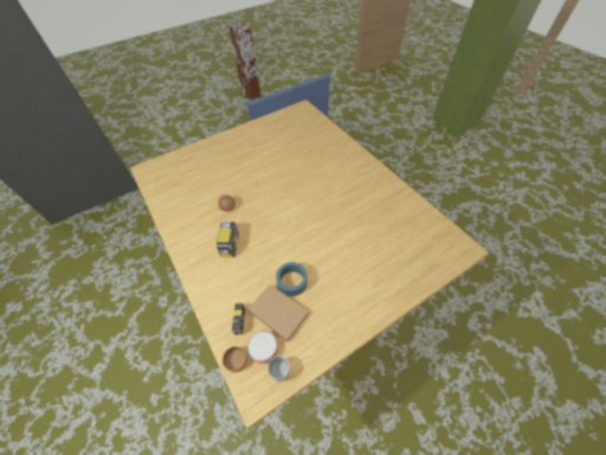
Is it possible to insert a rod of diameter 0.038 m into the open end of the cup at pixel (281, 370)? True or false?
True
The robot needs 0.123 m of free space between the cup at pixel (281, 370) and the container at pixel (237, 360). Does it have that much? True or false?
False
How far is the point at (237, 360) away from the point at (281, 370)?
~0.129 m
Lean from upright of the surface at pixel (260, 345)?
~90 deg
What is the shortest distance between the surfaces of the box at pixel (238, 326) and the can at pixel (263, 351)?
~0.034 m
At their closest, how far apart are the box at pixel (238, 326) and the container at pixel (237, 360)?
~0.039 m
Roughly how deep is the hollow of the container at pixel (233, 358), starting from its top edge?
~0.032 m
